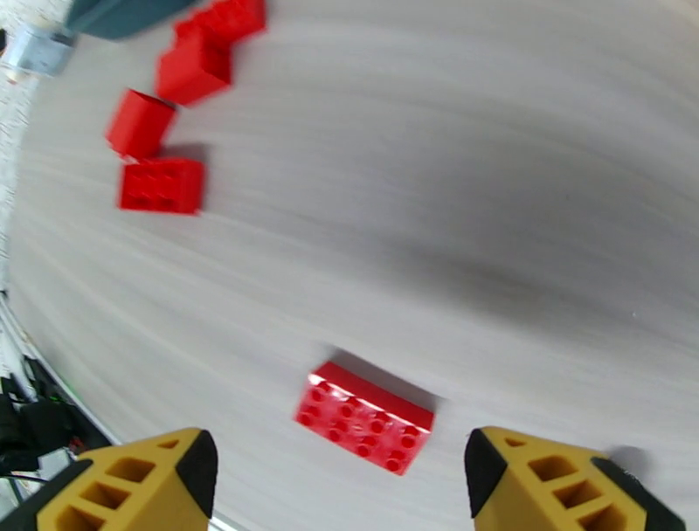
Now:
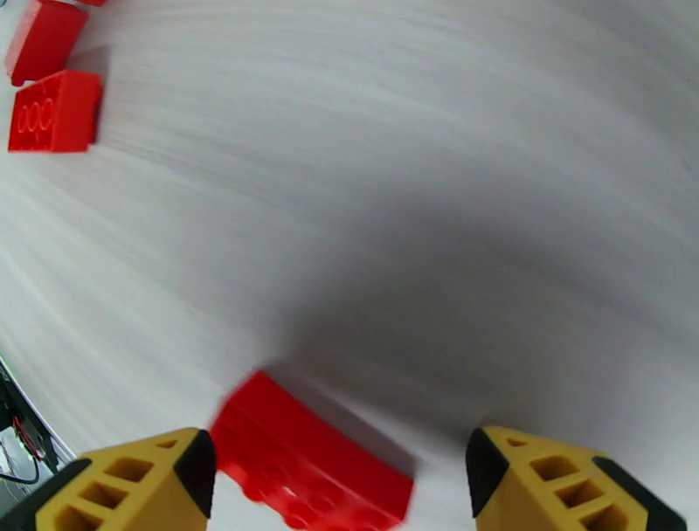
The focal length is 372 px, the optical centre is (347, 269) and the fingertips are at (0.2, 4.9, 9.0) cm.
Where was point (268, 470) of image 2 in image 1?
[342, 420]
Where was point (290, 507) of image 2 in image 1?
[359, 441]
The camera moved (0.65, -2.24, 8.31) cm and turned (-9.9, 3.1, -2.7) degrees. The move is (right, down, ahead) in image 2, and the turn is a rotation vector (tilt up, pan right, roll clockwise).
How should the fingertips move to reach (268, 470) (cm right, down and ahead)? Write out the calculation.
Same point in image 1: (342, 420)
Lens distortion: too large to triangulate
Depth ≈ 9.2 cm
Right of the camera ≈ -2.3 cm
Down from the camera ≈ 5.8 cm
From the fingertips = (right, down, depth) - fingertips = (-2.3, 5.8, 9.2) - (0.2, 4.9, 9.0) = (-2.5, 0.9, 0.2) cm
Would closing now pinch that exact spot? maybe
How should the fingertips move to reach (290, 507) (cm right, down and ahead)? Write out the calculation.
Same point in image 1: (359, 441)
Lens distortion: too large to triangulate
Depth ≈ 9.2 cm
Right of the camera ≈ -1.7 cm
Down from the camera ≈ 7.2 cm
From the fingertips = (right, down, depth) - fingertips = (-1.7, 7.2, 9.2) - (0.2, 4.9, 9.0) = (-1.9, 2.3, 0.2) cm
Would closing now pinch that exact spot? no
